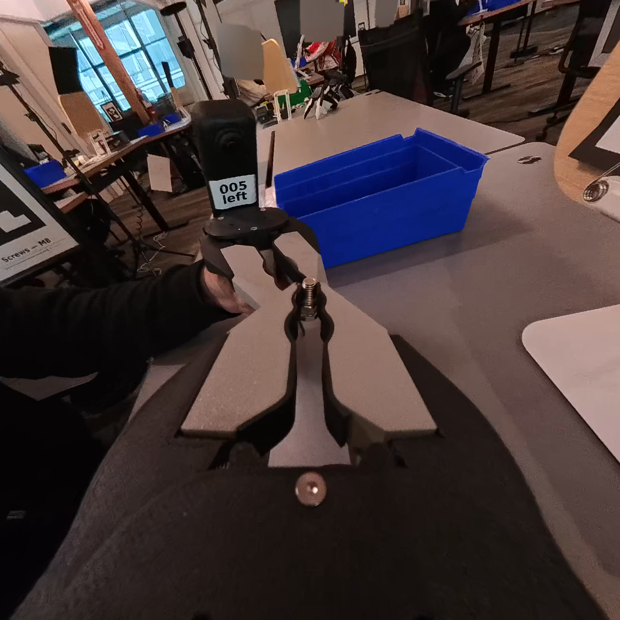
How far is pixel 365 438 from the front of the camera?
0.221 ft

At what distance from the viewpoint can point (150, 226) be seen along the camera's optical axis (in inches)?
125.83

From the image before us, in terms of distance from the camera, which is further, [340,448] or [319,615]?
[340,448]

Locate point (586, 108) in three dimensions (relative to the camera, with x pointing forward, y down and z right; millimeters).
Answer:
(180, -139, 191)

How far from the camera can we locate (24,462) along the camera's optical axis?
1.081 ft

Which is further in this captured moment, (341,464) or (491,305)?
(491,305)

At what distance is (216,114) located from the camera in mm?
181

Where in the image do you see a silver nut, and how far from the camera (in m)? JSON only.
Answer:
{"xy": [308, 312], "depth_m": 0.138}

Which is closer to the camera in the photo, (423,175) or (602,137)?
(602,137)

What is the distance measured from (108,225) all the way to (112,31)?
5219 millimetres

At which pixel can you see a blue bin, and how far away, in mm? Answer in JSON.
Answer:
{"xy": [386, 214], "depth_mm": 360}

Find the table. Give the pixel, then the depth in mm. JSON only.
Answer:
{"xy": [470, 302], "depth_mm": 308}

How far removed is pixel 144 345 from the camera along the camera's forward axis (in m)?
0.361

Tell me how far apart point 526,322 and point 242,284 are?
289 millimetres

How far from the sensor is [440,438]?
0.063m

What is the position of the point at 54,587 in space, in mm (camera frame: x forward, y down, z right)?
(41, 44, -40)

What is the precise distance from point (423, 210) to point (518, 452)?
0.297 meters

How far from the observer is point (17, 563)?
11.48 inches

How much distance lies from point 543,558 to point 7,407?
0.526 m

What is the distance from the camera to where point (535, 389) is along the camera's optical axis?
226 millimetres
